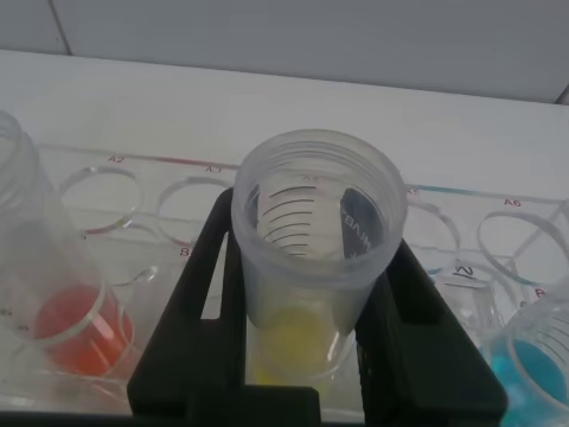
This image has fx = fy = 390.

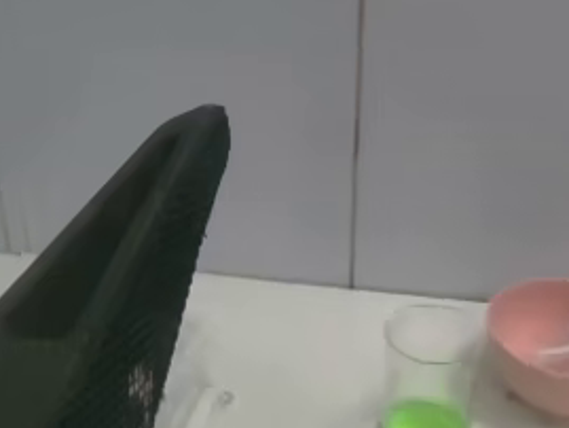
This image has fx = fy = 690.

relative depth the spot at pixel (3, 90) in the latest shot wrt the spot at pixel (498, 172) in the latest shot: 10.3 centimetres
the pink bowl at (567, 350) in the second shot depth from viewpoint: 63.1 centimetres
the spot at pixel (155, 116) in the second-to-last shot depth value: 28.3 centimetres
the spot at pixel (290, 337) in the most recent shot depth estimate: 70.7 centimetres
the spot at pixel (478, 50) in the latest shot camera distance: 62.5 centimetres
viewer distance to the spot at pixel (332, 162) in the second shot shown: 71.8 centimetres
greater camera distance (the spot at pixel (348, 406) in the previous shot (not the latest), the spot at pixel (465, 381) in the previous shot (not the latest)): the spot at pixel (348, 406) in the previous shot (not the latest)
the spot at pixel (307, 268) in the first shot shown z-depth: 8.1 centimetres
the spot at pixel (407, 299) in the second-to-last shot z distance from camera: 8.7 centimetres
